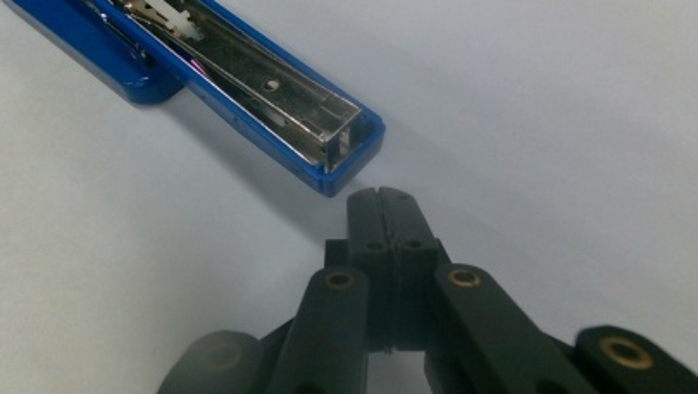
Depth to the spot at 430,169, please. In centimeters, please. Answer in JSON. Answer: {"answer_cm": 13}
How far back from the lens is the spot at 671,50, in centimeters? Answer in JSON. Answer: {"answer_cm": 16}
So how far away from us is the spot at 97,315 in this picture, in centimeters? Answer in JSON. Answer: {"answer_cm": 11}
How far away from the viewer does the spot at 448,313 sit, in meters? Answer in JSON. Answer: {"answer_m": 0.06}
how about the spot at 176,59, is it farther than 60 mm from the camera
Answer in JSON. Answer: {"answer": true}
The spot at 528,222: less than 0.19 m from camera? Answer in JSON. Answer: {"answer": true}
